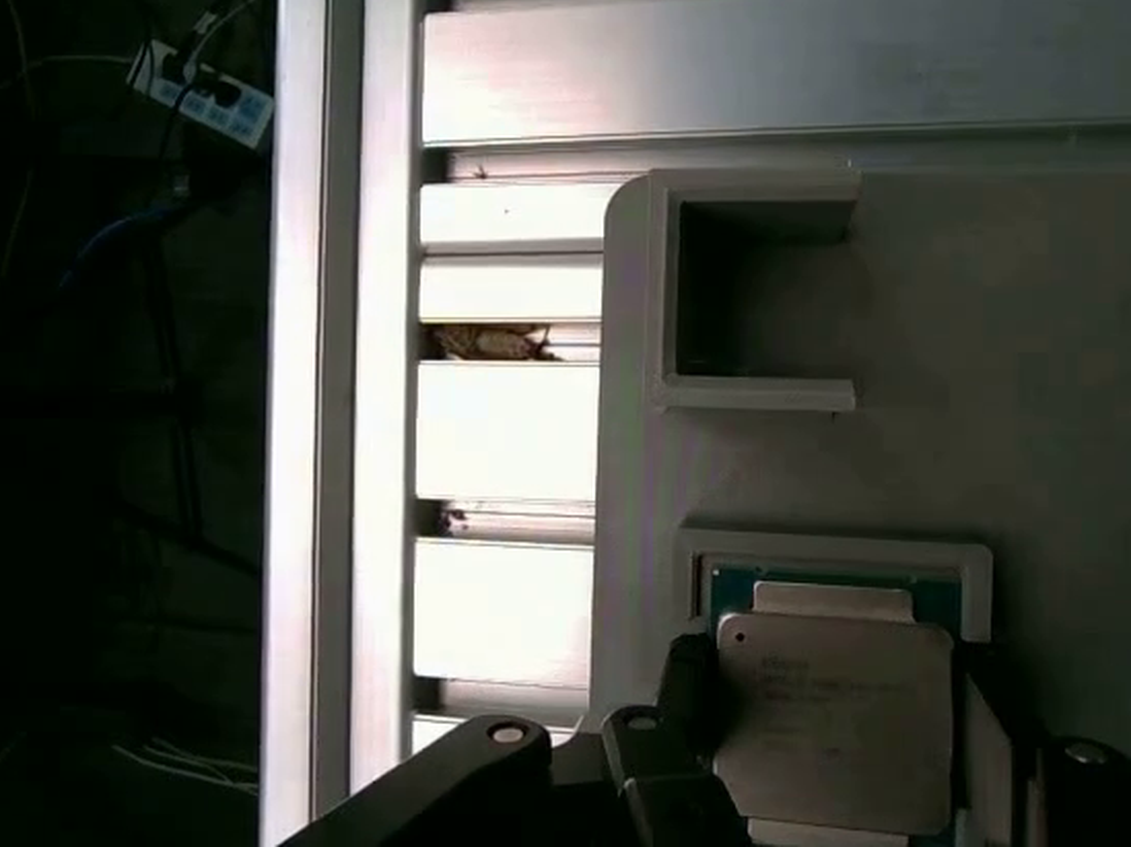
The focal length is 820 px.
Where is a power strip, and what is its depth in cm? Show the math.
Position in the image: (242, 116)
Endpoints: (192, 118), (214, 71)
Span in the image = sqrt((214 - 192)^2 + (118 - 71)^2) = 52 px
True span: about 6.6 cm
Depth = focal length * true span / span in the image = 820 * 6.6 / 52 = 104.1 cm
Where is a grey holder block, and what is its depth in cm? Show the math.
Position in the image: (717, 223)
Endpoints: (750, 170), (750, 409)
Span in the image = 409 - 170 = 239 px
True span: about 3.9 cm
Depth = focal length * true span / span in the image = 820 * 3.9 / 239 = 13.4 cm
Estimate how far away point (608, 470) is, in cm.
16.2
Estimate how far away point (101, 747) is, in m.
1.090
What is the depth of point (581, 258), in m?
0.177
